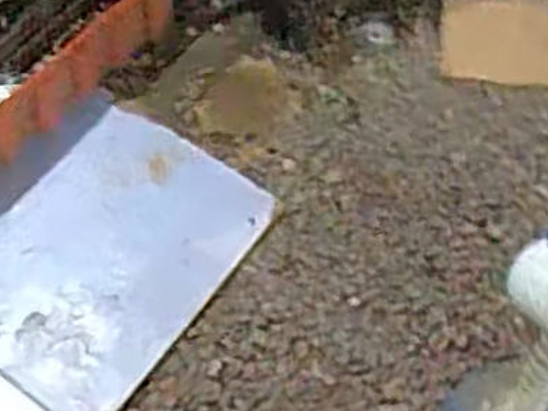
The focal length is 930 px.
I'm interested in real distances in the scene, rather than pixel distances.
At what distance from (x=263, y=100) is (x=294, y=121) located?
63 mm

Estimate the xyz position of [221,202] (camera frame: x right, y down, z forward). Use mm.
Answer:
(-85, -5, 1492)

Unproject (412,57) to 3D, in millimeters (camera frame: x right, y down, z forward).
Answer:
(254, -270, 1692)

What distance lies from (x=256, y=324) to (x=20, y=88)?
551 mm

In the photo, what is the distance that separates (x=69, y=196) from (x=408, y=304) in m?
0.561

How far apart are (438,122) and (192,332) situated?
0.573 metres

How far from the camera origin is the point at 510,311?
1.444 metres

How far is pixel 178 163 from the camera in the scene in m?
1.503

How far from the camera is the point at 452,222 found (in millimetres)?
1535

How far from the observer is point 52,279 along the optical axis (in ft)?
4.729

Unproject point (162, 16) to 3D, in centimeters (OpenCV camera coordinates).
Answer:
(-19.5, -33.0, 159.5)

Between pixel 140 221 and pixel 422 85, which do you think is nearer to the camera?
pixel 140 221

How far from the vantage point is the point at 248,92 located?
5.295 feet

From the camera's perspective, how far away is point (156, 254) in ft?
4.787

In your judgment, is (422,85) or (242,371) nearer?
(242,371)

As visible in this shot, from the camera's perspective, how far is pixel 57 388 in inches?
53.39

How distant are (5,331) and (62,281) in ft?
0.366

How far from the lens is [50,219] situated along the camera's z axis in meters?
1.476

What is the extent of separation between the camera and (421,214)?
154.5cm

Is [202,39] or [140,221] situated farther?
[202,39]

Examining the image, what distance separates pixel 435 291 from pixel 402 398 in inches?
7.02
